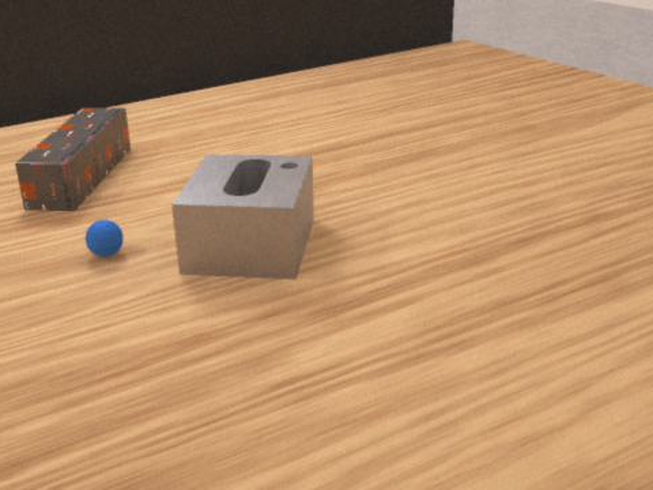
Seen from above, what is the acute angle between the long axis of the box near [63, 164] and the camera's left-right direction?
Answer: about 84°
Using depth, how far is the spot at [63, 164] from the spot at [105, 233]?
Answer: about 12.0 centimeters
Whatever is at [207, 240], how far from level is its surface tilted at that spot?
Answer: about 90°
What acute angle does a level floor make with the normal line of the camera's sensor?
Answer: about 27°
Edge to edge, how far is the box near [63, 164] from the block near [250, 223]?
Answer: about 13.3 centimeters
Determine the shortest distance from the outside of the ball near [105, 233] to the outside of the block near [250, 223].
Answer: about 5.5 centimeters
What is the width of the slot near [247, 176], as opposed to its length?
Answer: about 2.9 centimeters
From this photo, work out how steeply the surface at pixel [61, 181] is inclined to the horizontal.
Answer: about 90°
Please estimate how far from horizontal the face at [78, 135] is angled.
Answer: about 0°
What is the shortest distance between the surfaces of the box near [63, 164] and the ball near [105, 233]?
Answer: about 8.8 centimeters
